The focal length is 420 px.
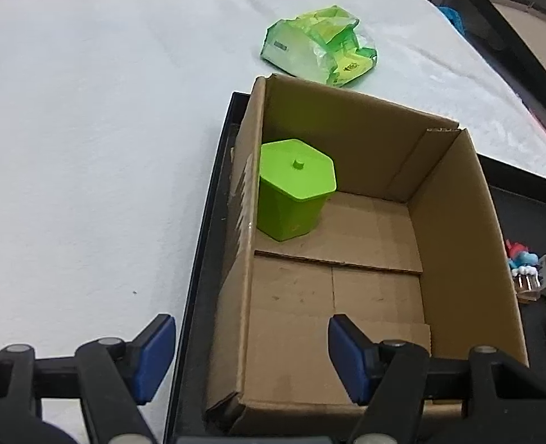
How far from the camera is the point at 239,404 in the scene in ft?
0.465

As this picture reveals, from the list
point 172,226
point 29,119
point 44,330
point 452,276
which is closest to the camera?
point 44,330

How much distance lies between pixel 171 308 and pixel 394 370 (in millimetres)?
190

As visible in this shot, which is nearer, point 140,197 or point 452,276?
point 452,276

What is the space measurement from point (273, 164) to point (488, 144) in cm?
32.7

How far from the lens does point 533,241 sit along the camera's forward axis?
1.201 feet

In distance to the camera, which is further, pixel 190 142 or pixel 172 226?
pixel 190 142

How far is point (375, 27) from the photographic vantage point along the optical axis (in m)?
0.552

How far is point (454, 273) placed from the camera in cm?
25.8

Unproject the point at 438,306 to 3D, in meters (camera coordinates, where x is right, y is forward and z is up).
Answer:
(0.114, 0.268, -0.057)

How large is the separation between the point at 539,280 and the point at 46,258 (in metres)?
0.407

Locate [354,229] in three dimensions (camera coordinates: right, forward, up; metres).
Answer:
(0.061, 0.309, -0.005)

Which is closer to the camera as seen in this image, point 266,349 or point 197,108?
point 266,349

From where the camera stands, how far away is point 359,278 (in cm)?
28.9

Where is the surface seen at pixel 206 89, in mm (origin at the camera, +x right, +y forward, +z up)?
(-64, 389, 129)

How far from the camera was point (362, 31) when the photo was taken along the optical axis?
0.536 metres

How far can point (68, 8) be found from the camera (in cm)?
43.9

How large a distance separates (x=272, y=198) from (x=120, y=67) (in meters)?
0.242

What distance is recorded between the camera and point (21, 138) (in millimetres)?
307

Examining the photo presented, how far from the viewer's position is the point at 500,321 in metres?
0.204

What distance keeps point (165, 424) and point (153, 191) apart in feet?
0.556

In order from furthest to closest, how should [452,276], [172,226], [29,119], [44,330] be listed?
[29,119], [172,226], [452,276], [44,330]

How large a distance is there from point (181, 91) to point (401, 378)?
0.356 meters
